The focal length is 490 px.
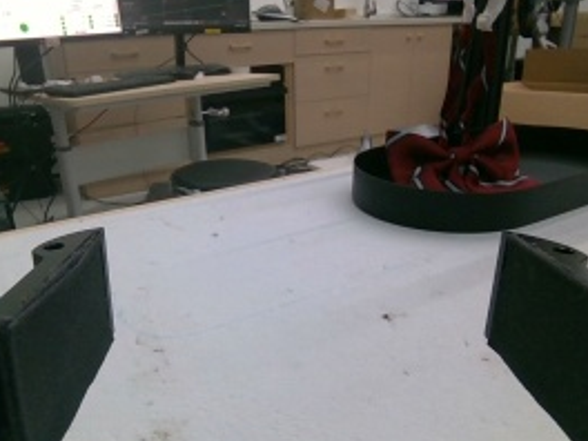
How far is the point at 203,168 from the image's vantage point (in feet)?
4.653

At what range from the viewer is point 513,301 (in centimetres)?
9.7

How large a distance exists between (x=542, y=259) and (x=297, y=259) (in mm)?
236

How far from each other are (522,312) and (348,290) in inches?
7.37

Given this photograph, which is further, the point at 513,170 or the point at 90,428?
the point at 513,170

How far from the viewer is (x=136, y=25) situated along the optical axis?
5.907ft

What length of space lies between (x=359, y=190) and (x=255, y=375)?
0.707 ft

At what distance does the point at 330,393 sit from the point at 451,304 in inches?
3.86

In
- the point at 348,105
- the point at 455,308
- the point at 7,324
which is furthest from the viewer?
the point at 348,105

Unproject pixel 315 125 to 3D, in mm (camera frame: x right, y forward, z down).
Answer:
(108, 2635, -507)

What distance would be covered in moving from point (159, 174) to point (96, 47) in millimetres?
754

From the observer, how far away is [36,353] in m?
0.068

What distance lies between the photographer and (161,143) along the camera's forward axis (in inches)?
80.46

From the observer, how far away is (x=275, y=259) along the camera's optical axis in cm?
32.0

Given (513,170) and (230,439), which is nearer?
(230,439)

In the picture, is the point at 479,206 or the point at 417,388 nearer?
the point at 417,388

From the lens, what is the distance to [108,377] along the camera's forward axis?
0.207 metres

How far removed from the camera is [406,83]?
9.498 ft

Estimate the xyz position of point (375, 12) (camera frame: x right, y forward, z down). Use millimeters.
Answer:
(488, 3030, -1269)

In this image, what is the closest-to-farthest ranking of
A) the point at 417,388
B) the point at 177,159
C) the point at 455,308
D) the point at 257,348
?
the point at 417,388, the point at 257,348, the point at 455,308, the point at 177,159

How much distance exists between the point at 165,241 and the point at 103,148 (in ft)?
5.462

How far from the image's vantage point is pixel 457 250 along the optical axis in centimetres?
32.9

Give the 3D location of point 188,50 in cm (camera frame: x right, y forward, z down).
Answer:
(-46.3, 208.9, -74.1)
